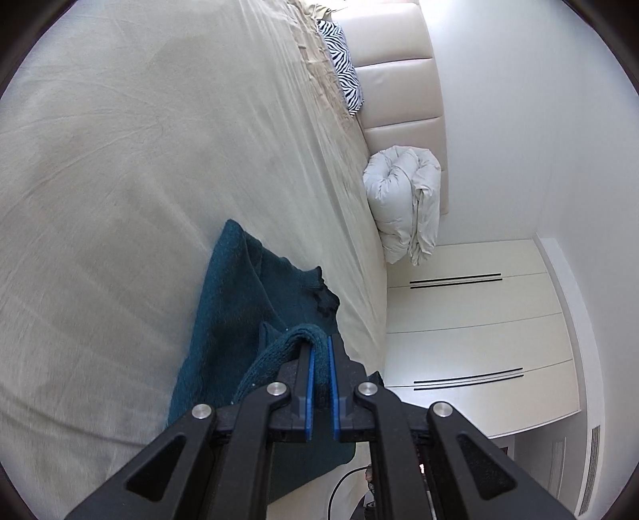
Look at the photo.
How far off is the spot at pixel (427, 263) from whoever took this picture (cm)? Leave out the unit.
227.5
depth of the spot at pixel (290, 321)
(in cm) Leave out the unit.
30.6
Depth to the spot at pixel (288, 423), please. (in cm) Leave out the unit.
6.4
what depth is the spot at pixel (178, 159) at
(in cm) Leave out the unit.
15.1
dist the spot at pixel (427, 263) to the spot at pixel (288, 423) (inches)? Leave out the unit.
97.4
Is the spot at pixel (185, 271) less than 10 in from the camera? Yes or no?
Yes
